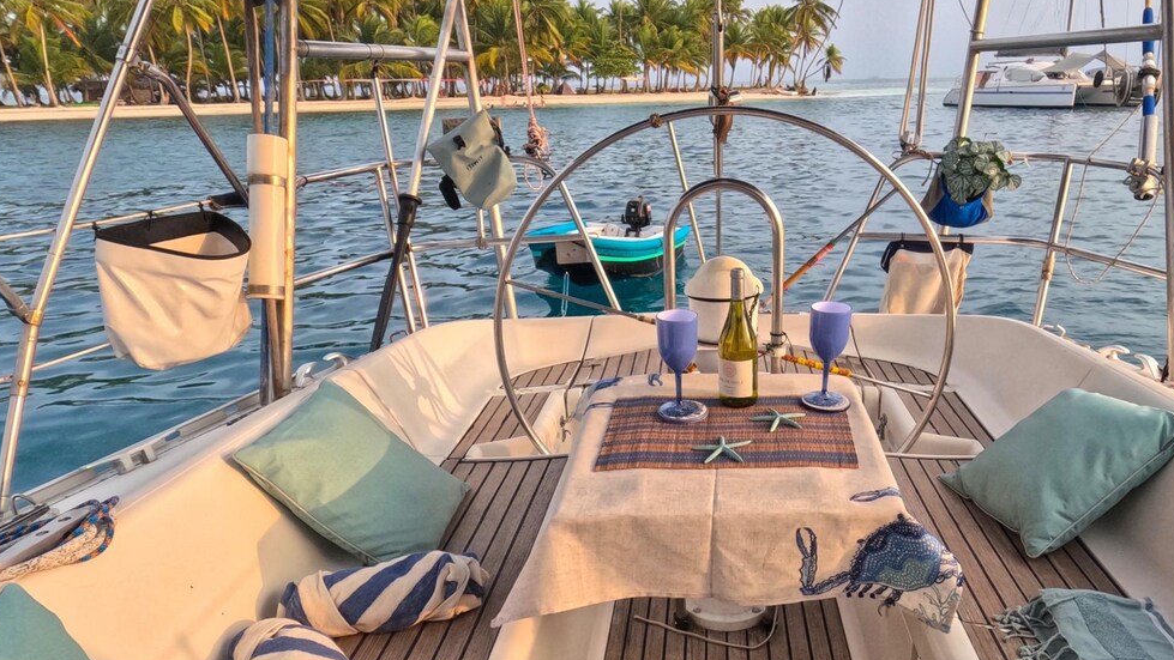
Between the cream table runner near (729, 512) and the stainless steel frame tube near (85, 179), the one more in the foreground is the cream table runner.
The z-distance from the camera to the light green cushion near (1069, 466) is 1.59 m.
